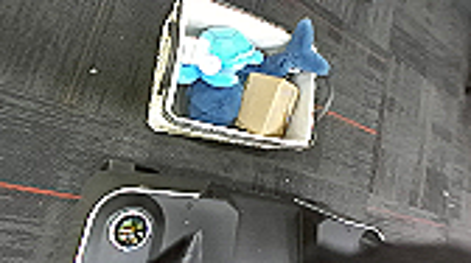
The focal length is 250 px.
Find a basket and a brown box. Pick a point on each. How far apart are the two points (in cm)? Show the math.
Basket: pixel (166, 90), depth ≈ 50.6 cm
Brown box: pixel (264, 104), depth ≈ 57.8 cm
Offset in the image plane ≈ 20.8 cm
Depth offset = 57.8 - 50.6 = 7.2 cm
Total distance = √(offset in the image plane² + depth offset²) = √(20.8² + 7.2²) = 22.0 cm
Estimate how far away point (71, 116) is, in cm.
56.6
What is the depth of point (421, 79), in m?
1.219
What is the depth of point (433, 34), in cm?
128.3
